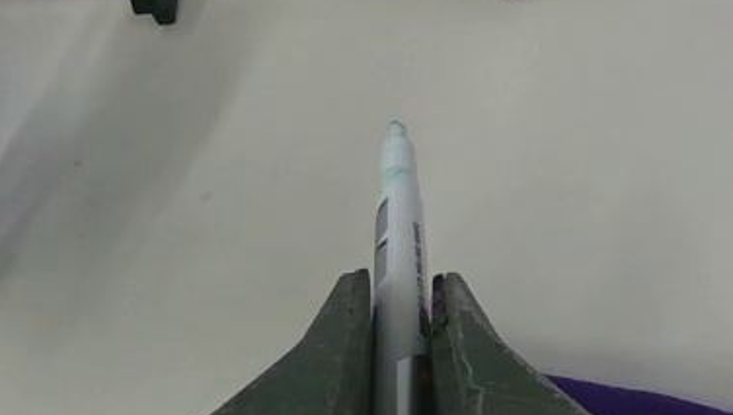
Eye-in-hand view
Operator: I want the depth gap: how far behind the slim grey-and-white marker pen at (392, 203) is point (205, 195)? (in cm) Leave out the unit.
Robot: 17.6
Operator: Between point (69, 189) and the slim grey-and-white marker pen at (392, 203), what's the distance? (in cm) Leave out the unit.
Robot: 23.2
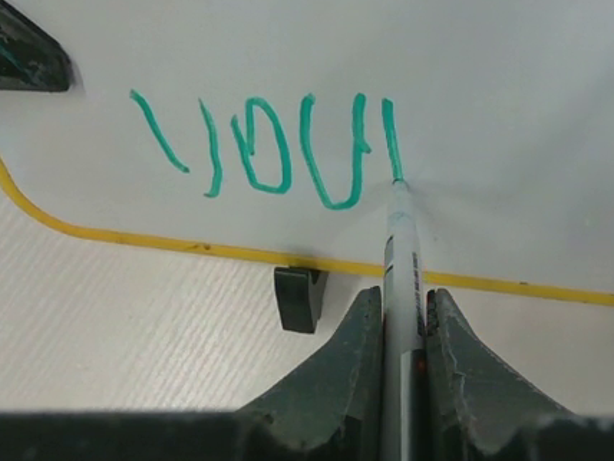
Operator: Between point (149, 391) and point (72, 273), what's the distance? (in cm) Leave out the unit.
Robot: 6.0
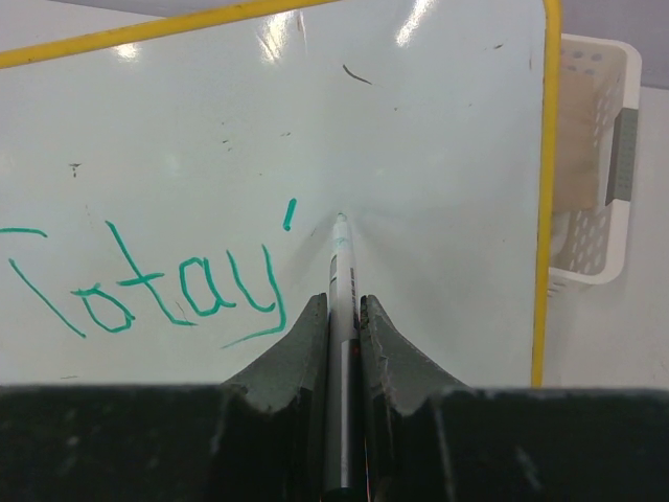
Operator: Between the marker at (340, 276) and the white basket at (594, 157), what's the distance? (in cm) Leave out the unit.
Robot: 26.7
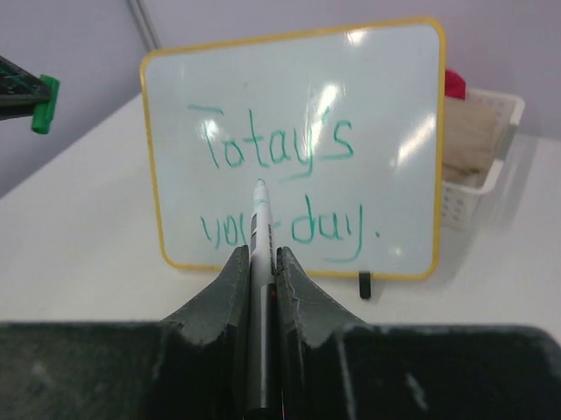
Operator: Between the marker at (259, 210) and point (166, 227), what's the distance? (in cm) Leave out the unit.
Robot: 35.6
